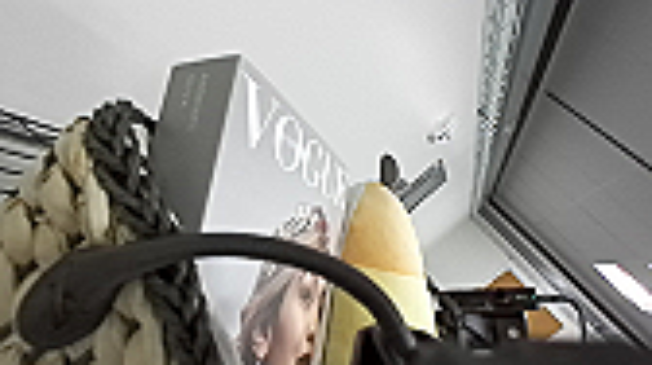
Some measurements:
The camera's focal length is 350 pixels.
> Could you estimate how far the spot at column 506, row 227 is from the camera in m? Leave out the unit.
3.5
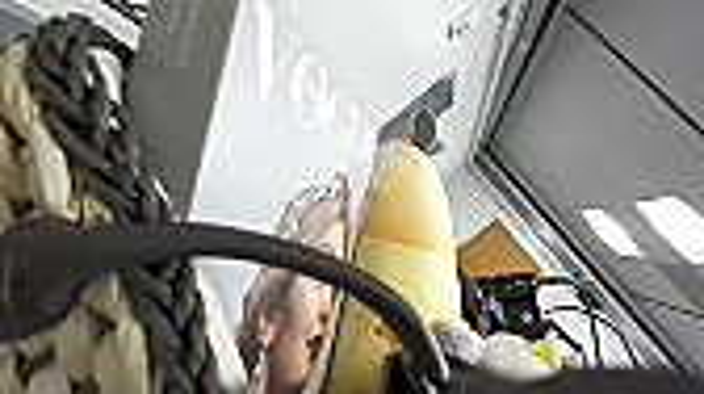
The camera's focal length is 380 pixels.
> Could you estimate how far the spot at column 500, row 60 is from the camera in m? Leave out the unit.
1.8
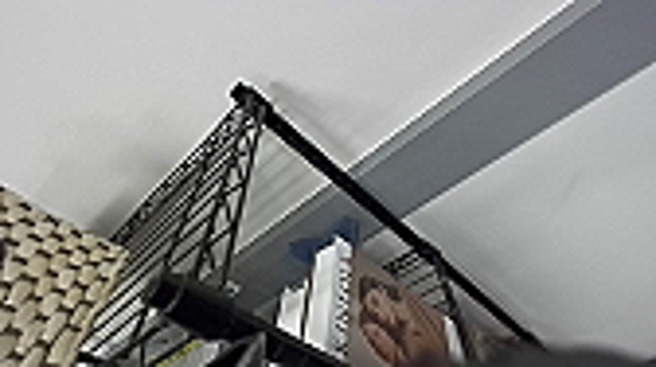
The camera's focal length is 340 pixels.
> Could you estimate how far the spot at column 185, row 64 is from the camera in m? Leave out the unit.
0.5
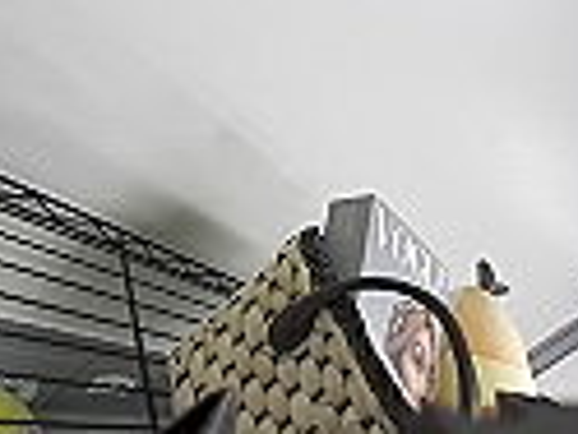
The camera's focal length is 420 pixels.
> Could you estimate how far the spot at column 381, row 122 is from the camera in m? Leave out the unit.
0.6
